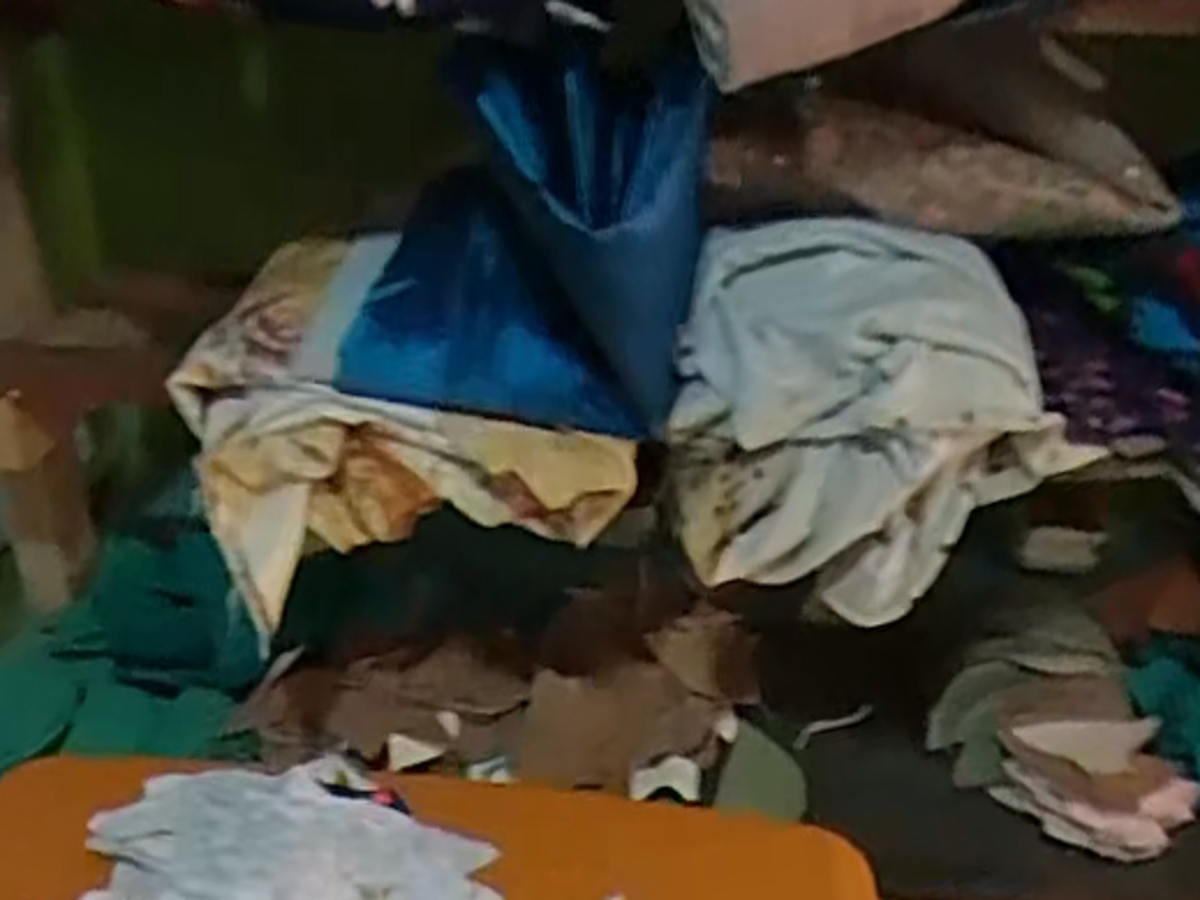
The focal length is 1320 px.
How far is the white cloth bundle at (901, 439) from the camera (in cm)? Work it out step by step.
Edge pixels: (668, 453), (1104, 453)
True size ≈ 23.6 cm
Apparent size = 1104 − 668 = 436 px
Depth = focal length × true size ÷ apparent size = 1320 × 23.6 ÷ 436 = 71.4 cm
